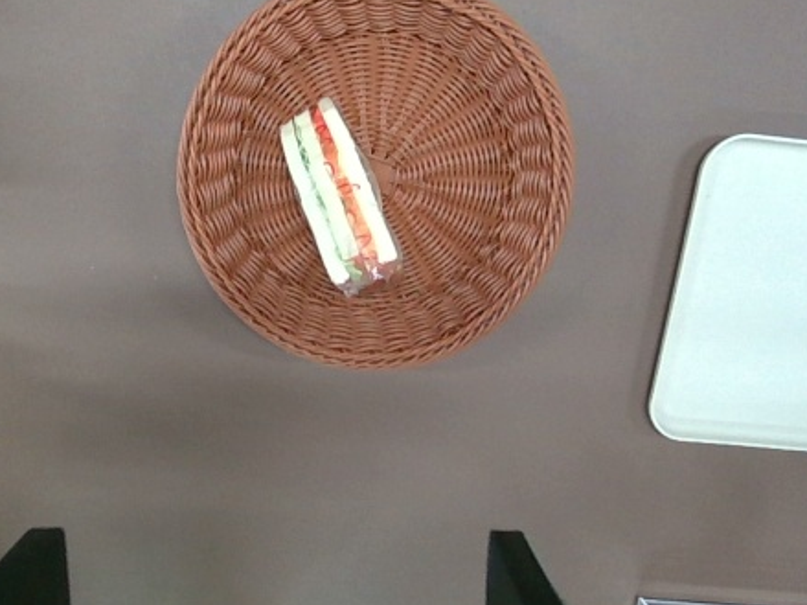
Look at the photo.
### Which is farther away in this picture, the sandwich or the flat cream tray?
flat cream tray

### Before I pick it up, is the round reddish-brown wicker basket wider than 45 cm? Yes or no?
no

